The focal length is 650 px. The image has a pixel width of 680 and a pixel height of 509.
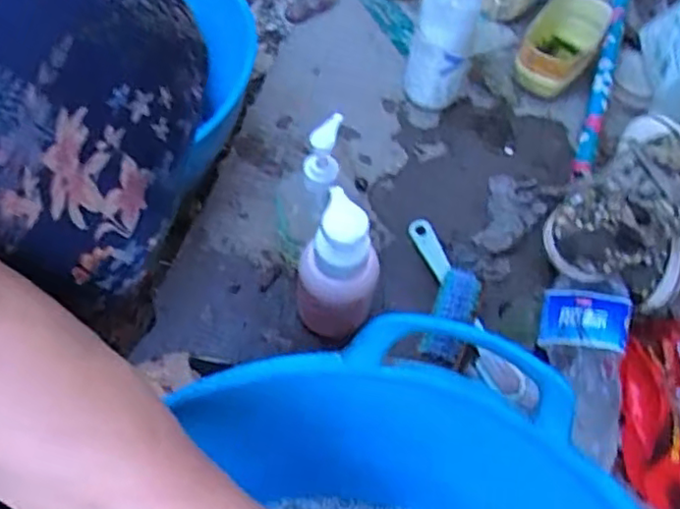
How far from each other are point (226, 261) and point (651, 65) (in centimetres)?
56.5

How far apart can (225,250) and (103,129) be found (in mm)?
360

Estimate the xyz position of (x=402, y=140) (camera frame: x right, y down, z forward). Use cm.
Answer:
(7.3, -13.4, 74.7)

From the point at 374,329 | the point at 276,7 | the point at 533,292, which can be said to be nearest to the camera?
the point at 374,329

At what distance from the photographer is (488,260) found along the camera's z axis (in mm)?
660

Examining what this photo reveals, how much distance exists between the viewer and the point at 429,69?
27.98 inches

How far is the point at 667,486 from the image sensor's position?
0.536 m

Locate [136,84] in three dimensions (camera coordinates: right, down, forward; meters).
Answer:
(-0.092, -0.077, 0.292)

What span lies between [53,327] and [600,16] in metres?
0.762

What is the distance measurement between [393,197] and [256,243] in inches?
6.30

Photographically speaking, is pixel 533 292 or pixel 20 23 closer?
pixel 20 23

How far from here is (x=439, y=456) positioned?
0.452 m

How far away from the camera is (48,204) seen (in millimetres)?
291

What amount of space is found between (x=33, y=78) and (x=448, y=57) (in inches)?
19.52

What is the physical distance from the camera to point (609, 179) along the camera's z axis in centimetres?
57.1

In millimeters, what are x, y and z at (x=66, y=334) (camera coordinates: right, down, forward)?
(-116, 34, 281)

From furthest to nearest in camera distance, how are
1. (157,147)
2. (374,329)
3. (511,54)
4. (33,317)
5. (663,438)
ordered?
(511,54) > (663,438) > (374,329) > (157,147) > (33,317)

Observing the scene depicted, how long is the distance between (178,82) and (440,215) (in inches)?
16.92

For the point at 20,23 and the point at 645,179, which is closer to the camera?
the point at 20,23

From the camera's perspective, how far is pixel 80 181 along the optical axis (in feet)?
0.960

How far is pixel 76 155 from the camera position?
28.8 centimetres

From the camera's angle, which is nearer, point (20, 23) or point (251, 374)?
point (20, 23)

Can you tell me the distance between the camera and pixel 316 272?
532 millimetres
